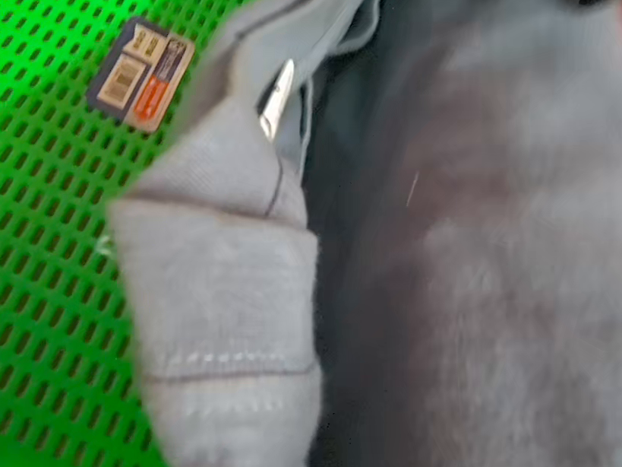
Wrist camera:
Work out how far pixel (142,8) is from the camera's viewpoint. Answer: The camera is separated from pixel (142,8) by 24.3 cm.
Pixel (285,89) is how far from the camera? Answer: The depth of pixel (285,89) is 13.5 cm.
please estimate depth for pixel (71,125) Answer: Measured from the camera, pixel (71,125) is 21.0 cm away.
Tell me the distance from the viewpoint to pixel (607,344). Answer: The estimated depth of pixel (607,344) from the camera is 10.6 cm.
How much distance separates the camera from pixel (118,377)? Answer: The z-distance from the camera to pixel (118,377) is 18.6 cm.
